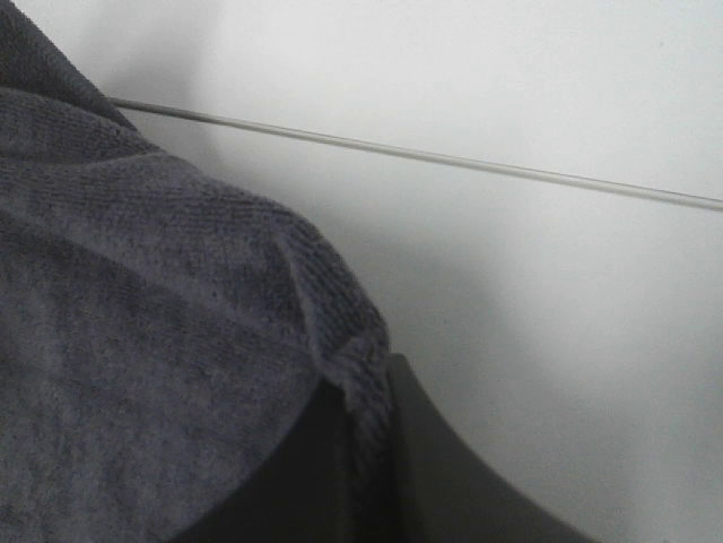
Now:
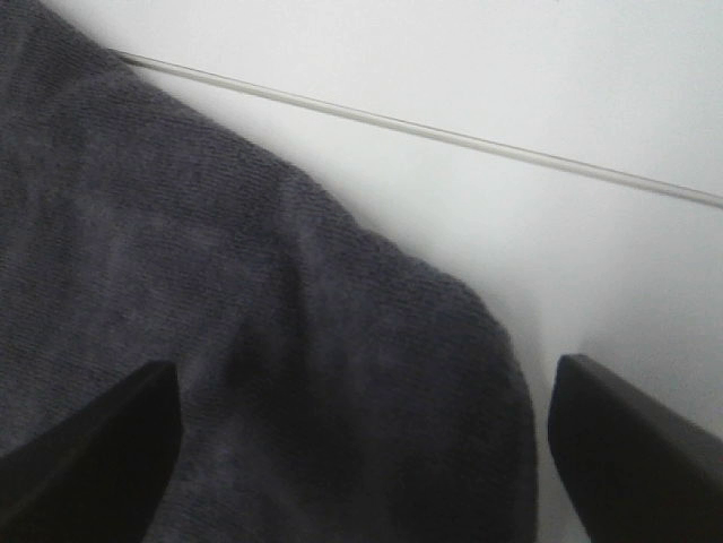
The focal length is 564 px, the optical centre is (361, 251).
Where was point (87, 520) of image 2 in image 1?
on the gripper
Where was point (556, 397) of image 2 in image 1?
on the gripper
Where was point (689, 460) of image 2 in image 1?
on the gripper
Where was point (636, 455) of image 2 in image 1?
on the gripper
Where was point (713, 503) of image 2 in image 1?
on the gripper
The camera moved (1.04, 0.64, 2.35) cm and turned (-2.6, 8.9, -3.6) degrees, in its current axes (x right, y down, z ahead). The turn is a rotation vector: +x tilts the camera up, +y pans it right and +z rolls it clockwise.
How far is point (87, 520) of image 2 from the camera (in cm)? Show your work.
Same point in image 1: it moves with the camera, so can't triangulate
Estimated depth ≈ 8.3 cm
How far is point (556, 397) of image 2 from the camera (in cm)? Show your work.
Same point in image 1: it moves with the camera, so can't triangulate
Estimated depth ≈ 11.5 cm
